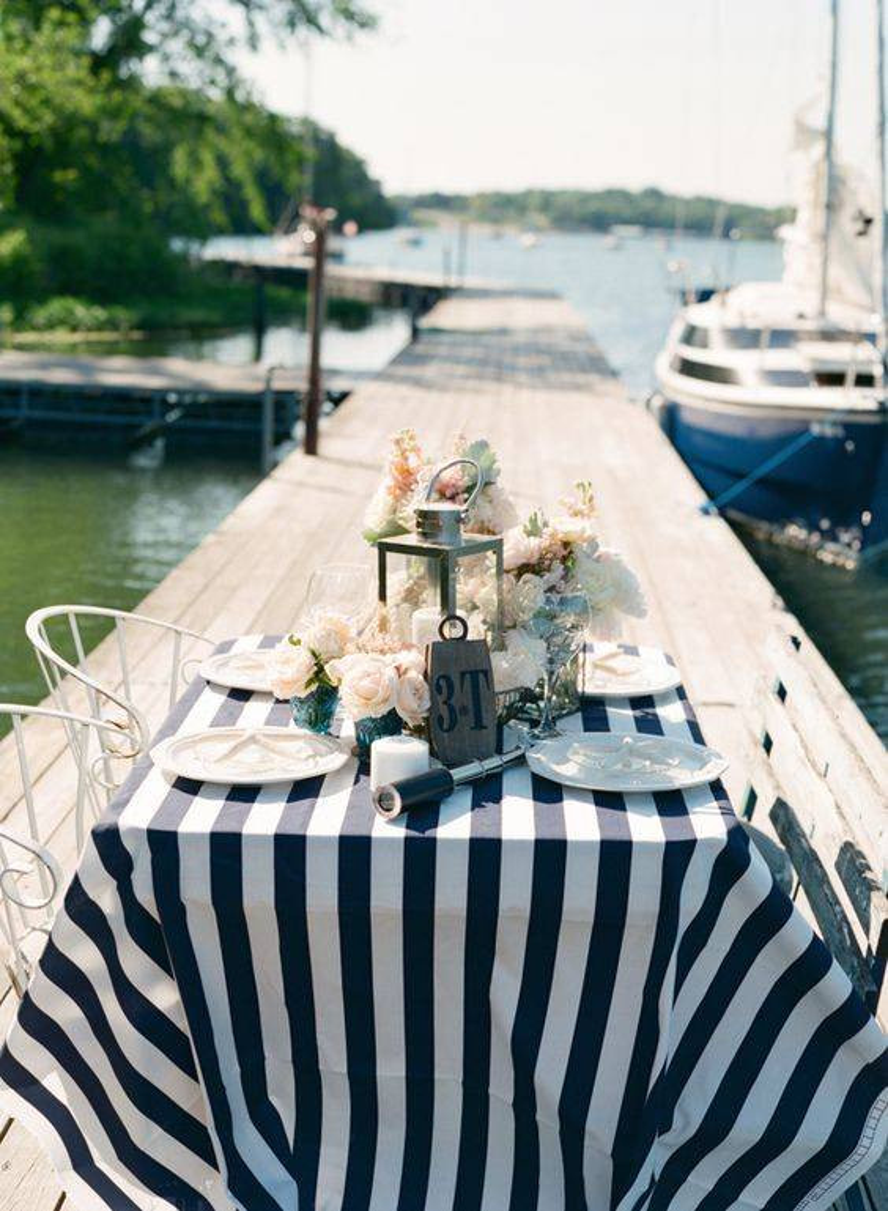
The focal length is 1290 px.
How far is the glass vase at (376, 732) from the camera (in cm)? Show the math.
Edge pixels: (356, 754), (402, 719)
Real size ≈ 11.3 cm
Size in pixels = √((402 - 356)² + (754 - 719)²) = 58 px
Depth = focal length × real size / size in pixels = 1290 × 11.3 / 58 = 251.3 cm
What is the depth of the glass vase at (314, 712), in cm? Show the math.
Edge pixels: (322, 684), (322, 735)
Real size ≈ 10.3 cm
Size in pixels = 735 - 684 = 51 px
Depth = focal length × real size / size in pixels = 1290 × 10.3 / 51 = 260.5 cm
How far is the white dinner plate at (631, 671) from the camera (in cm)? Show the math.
Edge pixels: (581, 674), (680, 674)
Real size ≈ 24.3 cm
Size in pixels = 680 - 581 = 99 px
Depth = focal length × real size / size in pixels = 1290 × 24.3 / 99 = 316.6 cm
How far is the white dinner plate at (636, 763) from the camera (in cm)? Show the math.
Edge pixels: (525, 760), (724, 766)
Real size ≈ 38.9 cm
Size in pixels = √((724 - 525)² + (766 - 760)²) = 199 px
Depth = focal length × real size / size in pixels = 1290 × 38.9 / 199 = 252.2 cm
